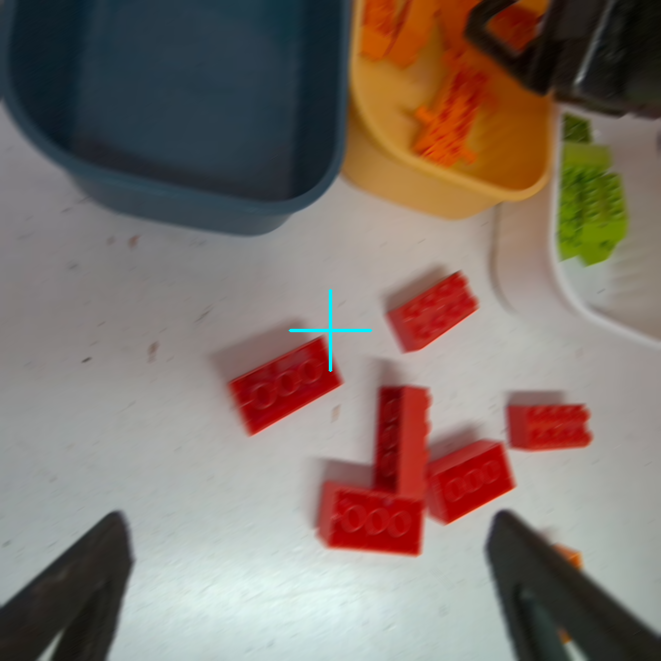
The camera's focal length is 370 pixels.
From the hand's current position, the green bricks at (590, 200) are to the right.
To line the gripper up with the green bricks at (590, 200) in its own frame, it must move 32 millimeters up.
